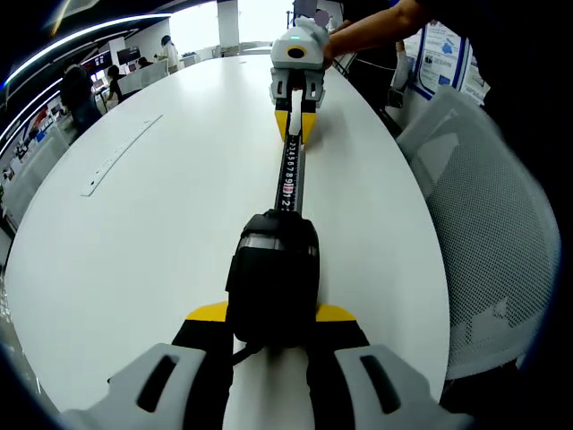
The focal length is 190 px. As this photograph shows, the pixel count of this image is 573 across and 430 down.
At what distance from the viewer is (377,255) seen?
0.597ft

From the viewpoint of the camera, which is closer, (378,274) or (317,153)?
(378,274)

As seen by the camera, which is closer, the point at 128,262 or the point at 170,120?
the point at 128,262

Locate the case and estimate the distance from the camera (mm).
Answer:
[273,273], 83 mm

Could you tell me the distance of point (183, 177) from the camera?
239 millimetres

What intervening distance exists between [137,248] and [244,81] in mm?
660

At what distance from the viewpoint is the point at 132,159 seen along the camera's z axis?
0.898ft

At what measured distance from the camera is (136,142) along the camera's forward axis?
0.31 meters

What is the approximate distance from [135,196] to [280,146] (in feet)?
0.78

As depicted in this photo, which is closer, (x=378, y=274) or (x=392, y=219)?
(x=378, y=274)

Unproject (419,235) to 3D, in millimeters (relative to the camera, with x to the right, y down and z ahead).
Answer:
(182, 20, 198)

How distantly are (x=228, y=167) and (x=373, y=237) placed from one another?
0.21 meters

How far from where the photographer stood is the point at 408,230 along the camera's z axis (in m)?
0.20

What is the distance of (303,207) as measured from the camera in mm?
215

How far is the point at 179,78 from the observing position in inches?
28.86

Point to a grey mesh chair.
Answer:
[488,243]

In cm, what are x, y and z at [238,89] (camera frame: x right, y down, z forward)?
(-12.9, -40.8, 48.2)

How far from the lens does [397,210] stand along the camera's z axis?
21.9 cm

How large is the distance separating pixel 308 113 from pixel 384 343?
0.976 feet
